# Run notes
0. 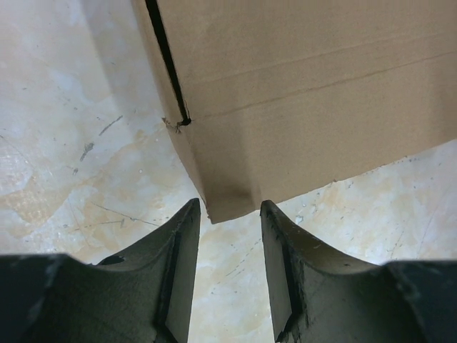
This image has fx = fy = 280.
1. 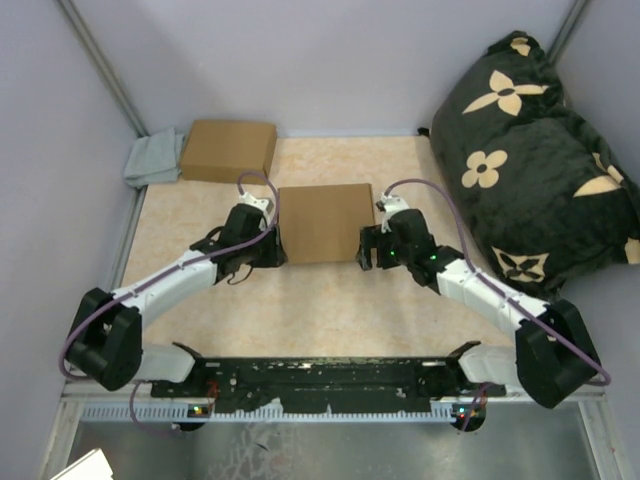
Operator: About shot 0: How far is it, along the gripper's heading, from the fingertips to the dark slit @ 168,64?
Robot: about 4.3 cm
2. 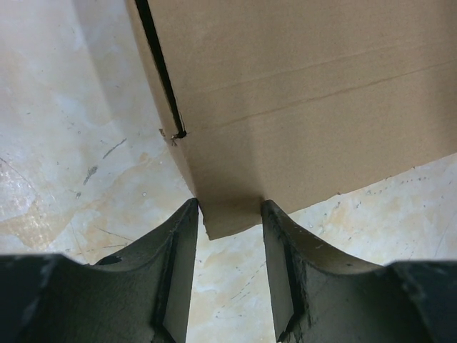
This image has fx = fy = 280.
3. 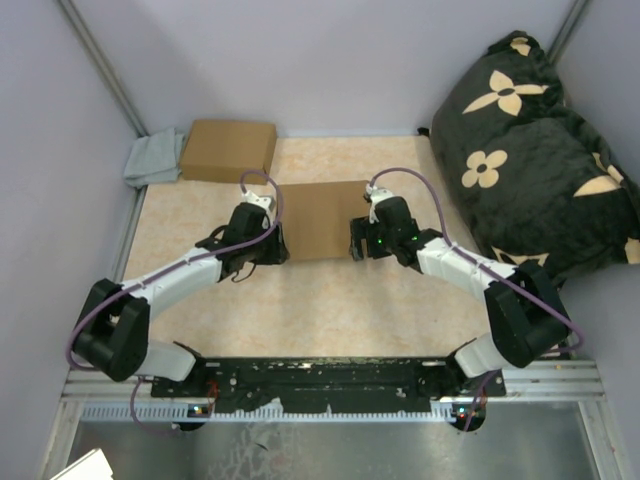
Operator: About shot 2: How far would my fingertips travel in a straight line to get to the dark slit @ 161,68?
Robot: about 7.8 cm
